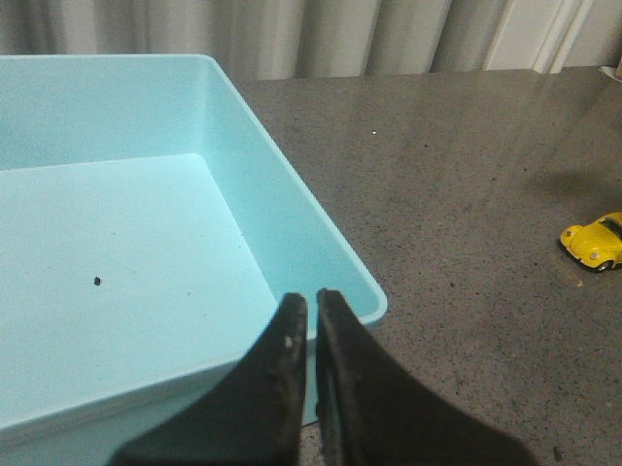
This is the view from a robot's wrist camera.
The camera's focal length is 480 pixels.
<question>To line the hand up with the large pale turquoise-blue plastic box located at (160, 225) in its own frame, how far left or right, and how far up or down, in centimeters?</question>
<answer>Shift 11.6 centimeters left and 7.1 centimeters down.</answer>
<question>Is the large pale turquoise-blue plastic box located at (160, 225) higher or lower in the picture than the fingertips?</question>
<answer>The large pale turquoise-blue plastic box located at (160, 225) is higher in the picture.</answer>
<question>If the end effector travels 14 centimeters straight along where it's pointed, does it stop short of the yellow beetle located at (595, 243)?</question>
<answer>Yes</answer>
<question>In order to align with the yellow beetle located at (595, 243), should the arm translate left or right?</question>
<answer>Should be right.</answer>
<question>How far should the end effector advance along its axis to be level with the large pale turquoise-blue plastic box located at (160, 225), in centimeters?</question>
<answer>That'd be 25.8 centimeters.</answer>
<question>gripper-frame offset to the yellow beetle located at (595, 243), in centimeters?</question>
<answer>Shift 26.7 centimeters right, 11.1 centimeters down and 30.9 centimeters forward.</answer>
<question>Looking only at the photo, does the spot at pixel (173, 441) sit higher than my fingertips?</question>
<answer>No.</answer>
